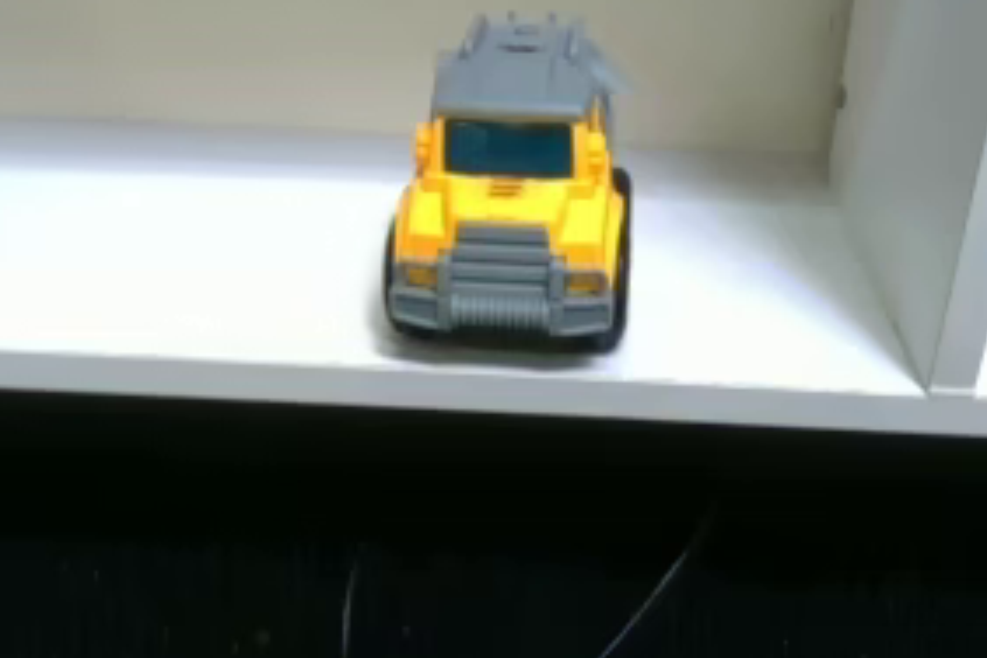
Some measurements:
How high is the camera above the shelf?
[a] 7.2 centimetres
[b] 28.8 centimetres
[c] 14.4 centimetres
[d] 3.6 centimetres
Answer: [c] 14.4 centimetres
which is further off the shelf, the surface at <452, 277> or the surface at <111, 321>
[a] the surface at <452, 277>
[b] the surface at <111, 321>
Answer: [a] the surface at <452, 277>
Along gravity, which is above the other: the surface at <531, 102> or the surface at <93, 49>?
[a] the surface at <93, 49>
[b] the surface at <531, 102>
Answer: [b] the surface at <531, 102>
